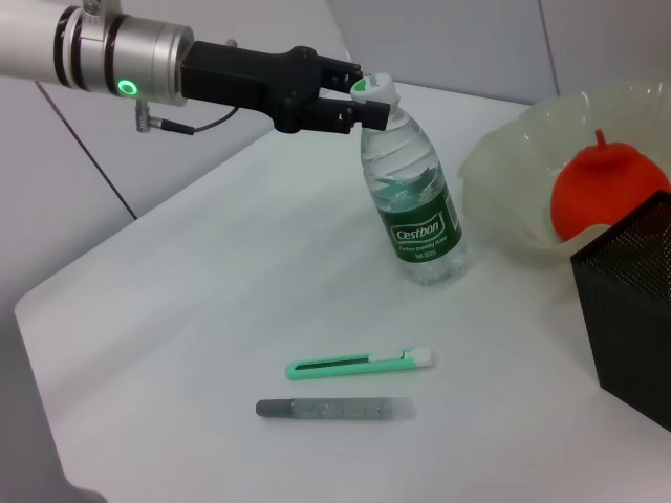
Q: Depth to the surface at <451, 476>, please. Report lengths in inches. Leave out the unit.
A: 16
Q: I'd like to know which is nearer the camera: the surface at <67, 62> or the surface at <221, 447>.
A: surface at <67, 62>
Q: What is the range offset of the surface at <474, 78> behind the surface at <483, 336>? Report lengths in inches. Leave out the unit.
A: 12
Q: How far does the surface at <151, 302> lie from the point of view of this shot? Report lengths in inches. Leave out the unit.
A: 28
Q: What distance is the surface at <302, 467> from the camera at? Report lengths in inches. Leave out the unit.
A: 18
Q: Give an estimate of the distance between the surface at <67, 62> and the surface at <221, 447>. Report lengths in inches. Leave out the unit.
A: 12
Q: I'm wondering how far the surface at <151, 302> is from the surface at <451, 476>. Report lengths in inches. Leave out the unit.
A: 17
Q: The surface at <302, 467> and the surface at <483, 336>: distance? Report lengths in inches. Leave out the unit.
A: 6
